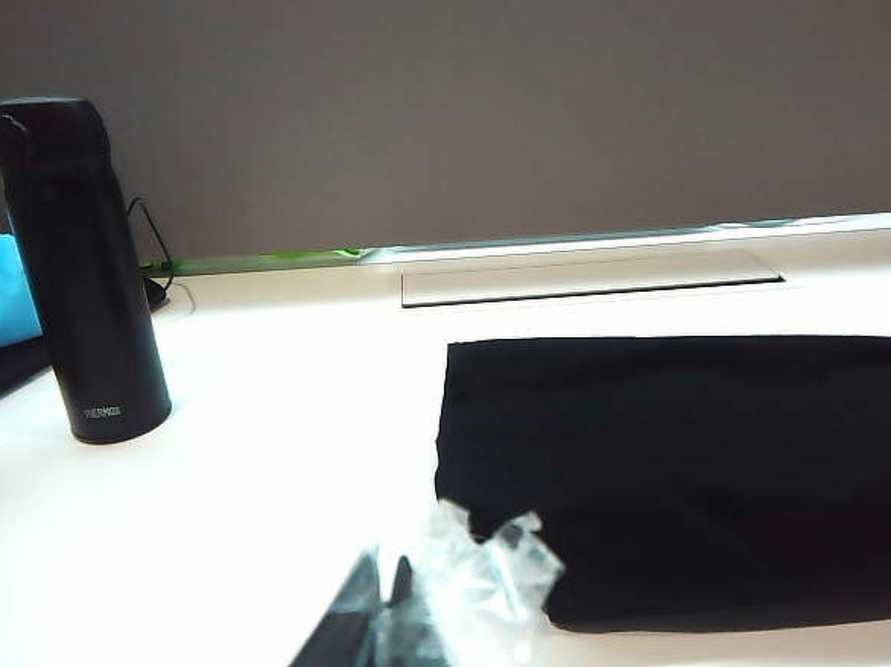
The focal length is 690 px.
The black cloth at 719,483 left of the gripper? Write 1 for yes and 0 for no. 0
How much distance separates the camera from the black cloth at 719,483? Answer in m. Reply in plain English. About 0.379 metres from the camera.
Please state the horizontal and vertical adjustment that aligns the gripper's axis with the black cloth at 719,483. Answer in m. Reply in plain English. It's 0.153 metres right and 0.191 metres down in the gripper's frame.
